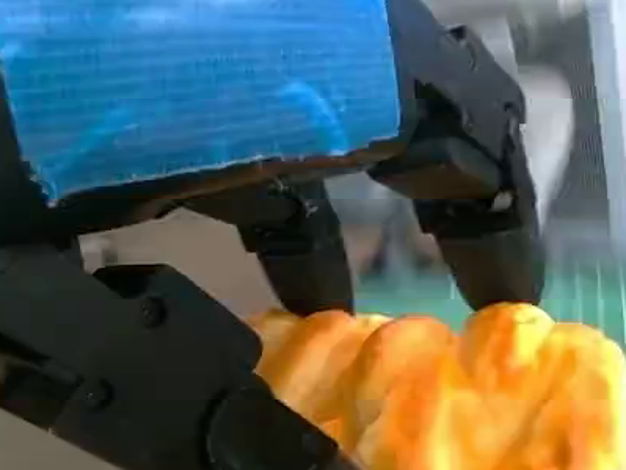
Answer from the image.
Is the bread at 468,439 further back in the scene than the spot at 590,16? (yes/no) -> No
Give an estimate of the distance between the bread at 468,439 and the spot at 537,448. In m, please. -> About 0.011 m
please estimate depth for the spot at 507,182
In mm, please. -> About 110 mm
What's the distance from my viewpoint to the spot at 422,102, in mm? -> About 83 mm
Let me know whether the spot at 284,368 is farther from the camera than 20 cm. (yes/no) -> No
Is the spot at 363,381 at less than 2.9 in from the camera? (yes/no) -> No
